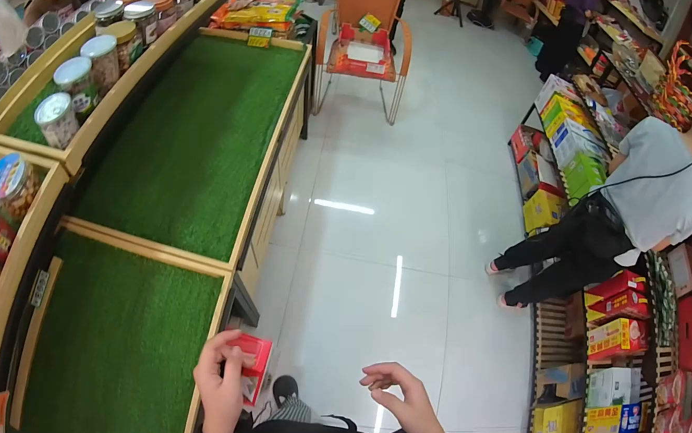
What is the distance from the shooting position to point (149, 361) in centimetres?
66.1

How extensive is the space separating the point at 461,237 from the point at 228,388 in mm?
1696

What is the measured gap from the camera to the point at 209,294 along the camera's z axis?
2.586ft

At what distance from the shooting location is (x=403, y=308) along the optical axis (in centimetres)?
395.9

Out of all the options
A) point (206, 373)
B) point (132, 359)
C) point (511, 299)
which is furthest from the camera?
point (511, 299)

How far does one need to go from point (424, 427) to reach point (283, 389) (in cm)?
106.5

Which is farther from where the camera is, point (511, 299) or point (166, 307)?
point (511, 299)

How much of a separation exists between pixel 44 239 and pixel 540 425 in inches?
87.11

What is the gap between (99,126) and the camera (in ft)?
1.71

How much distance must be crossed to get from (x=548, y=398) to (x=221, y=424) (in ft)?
5.30

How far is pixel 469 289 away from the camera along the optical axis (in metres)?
1.65

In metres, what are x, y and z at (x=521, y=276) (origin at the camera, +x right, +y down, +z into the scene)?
(1.101, 0.347, 1.749)

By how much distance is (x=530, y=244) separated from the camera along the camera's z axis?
1267 mm

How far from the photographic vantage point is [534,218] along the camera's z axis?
1.74 m

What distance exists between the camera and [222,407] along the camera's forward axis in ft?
0.99

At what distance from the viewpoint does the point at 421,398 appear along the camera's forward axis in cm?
36.1

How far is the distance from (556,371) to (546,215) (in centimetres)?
91.0

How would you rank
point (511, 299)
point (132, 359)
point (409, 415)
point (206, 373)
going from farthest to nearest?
point (511, 299), point (132, 359), point (409, 415), point (206, 373)

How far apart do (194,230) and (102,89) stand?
0.49 m

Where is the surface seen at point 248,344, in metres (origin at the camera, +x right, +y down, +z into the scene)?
(-0.305, 0.410, 0.934)

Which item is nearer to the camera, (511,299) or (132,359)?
(132,359)

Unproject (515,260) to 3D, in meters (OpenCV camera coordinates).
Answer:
(0.899, 0.211, 1.503)

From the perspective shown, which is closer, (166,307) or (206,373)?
(206,373)
